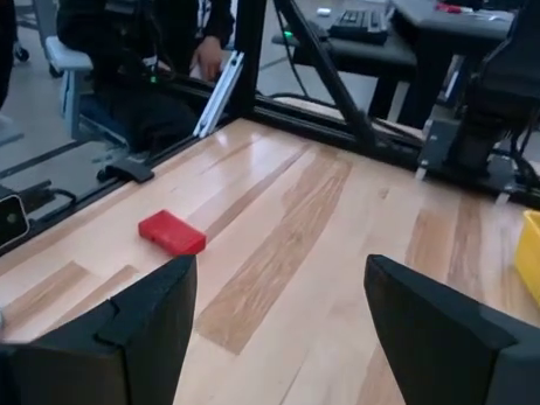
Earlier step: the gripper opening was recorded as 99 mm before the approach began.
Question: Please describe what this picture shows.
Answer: The picture shows two dark gripper fingers above a wooden table holding a small red object, with a yellow item at the right edge and a black frame, a person and desks in the background.

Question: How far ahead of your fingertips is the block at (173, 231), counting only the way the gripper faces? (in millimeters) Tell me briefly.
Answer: 242 millimeters or so.

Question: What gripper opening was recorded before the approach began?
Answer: 99 mm

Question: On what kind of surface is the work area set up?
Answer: A light wooden tabletop

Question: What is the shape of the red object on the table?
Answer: A rectangular block

